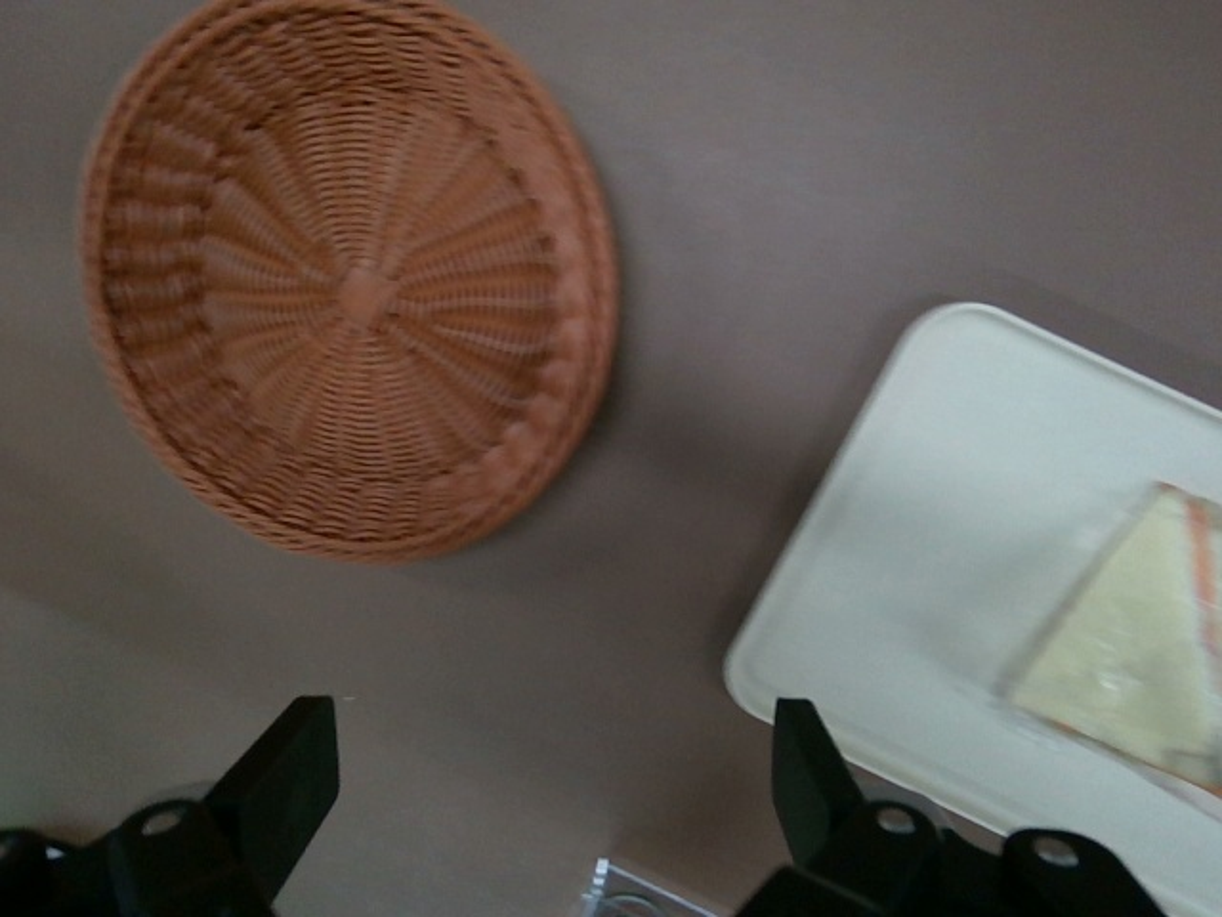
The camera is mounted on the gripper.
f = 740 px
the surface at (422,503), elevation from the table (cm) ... 2.9
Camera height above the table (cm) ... 41.5
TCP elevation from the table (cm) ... 27.3
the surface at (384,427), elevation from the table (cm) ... 1.5
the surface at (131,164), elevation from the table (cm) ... 4.7
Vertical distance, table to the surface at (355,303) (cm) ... 1.5
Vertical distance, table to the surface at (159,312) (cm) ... 3.0
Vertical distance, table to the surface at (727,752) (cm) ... 0.0
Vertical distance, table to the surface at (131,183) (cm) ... 4.5
